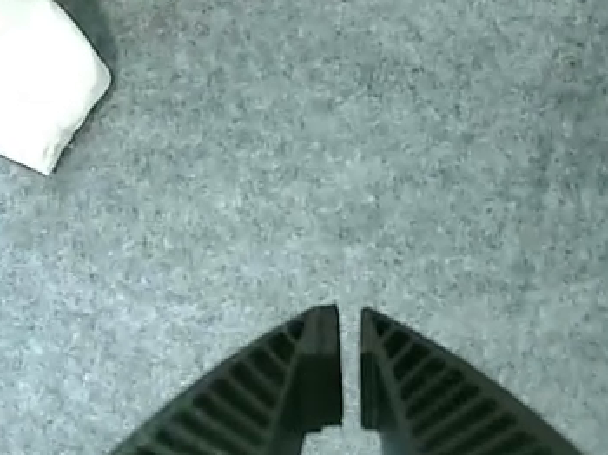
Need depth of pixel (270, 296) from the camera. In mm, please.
That's 289 millimeters.
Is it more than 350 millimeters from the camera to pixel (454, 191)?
no
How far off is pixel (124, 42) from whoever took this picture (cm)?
I'd estimate 30.4 centimeters.
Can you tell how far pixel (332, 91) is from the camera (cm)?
Around 28.1 centimeters.
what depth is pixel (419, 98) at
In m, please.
Maybe 0.271 meters.
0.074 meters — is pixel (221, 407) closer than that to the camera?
no
